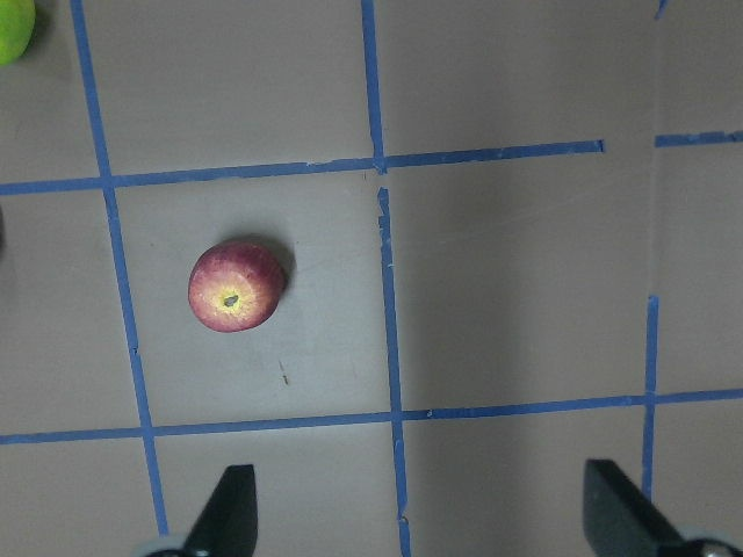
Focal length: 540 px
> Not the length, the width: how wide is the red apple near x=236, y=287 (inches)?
3 in
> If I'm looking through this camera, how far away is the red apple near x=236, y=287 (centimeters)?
42 cm
